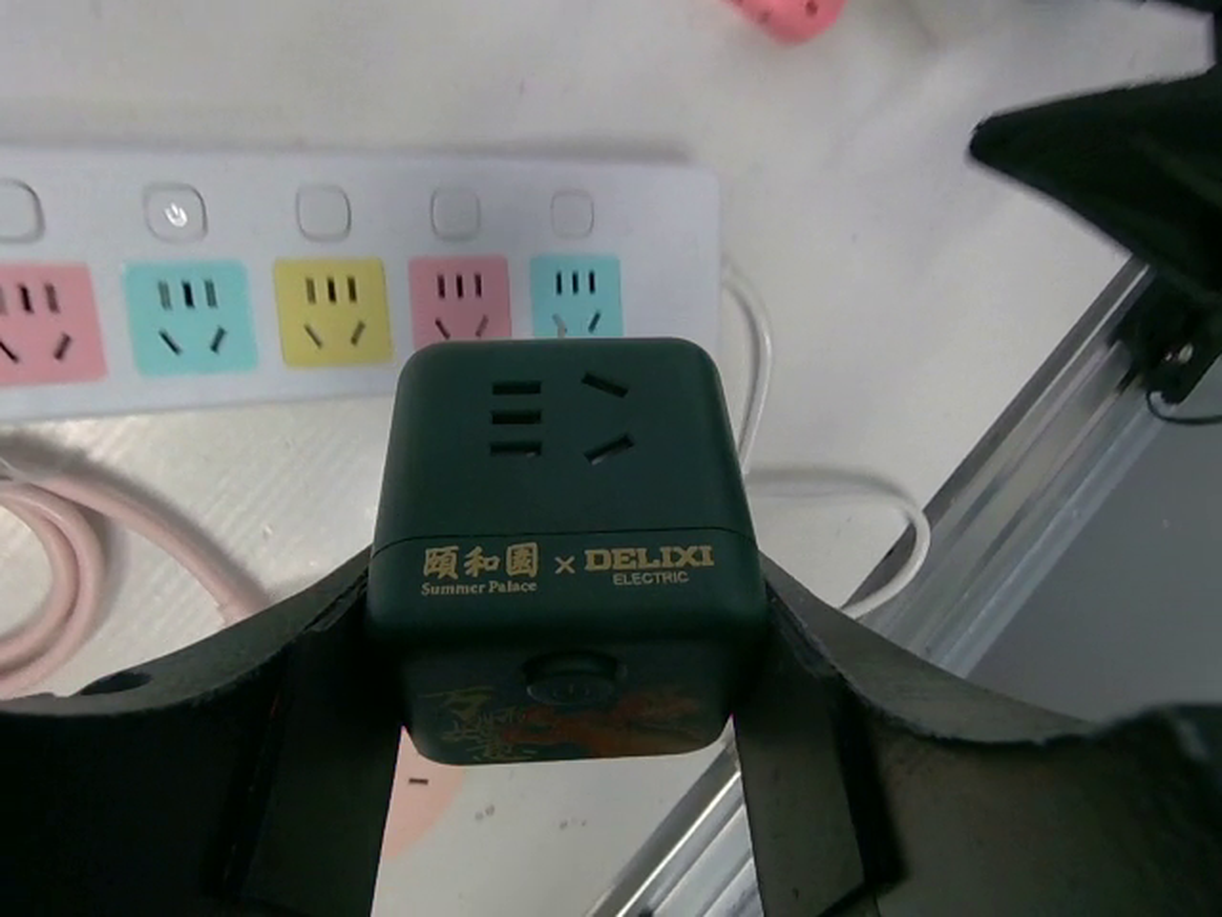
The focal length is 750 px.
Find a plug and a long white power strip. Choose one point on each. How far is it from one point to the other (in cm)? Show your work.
Plug: at (569, 610), depth ≈ 9.8 cm
Long white power strip: at (172, 277), depth ≈ 22.3 cm
Difference across the image ≈ 14.7 cm
Depth difference = 22.3 - 9.8 = 12.5 cm
Straight-line distance = √(difference across the image² + depth difference²) = √(14.7² + 12.5²) = 19.3 cm
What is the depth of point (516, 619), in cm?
9.8
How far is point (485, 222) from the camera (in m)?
0.254
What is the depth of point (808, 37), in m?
0.302
